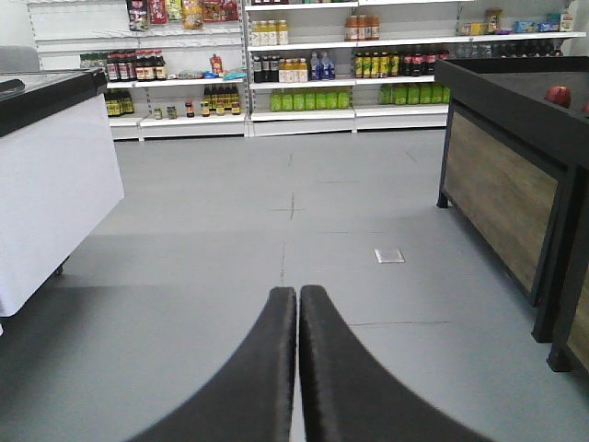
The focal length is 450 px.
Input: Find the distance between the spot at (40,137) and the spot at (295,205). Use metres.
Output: Best guess: 1.482 metres.
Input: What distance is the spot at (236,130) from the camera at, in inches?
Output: 156.9 inches or so.
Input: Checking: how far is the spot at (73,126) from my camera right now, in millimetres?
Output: I'd estimate 1515 millimetres.
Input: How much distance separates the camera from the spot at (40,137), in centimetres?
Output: Its depth is about 132.0 centimetres.
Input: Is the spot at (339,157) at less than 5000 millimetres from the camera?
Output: Yes
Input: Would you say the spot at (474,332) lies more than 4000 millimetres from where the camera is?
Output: No
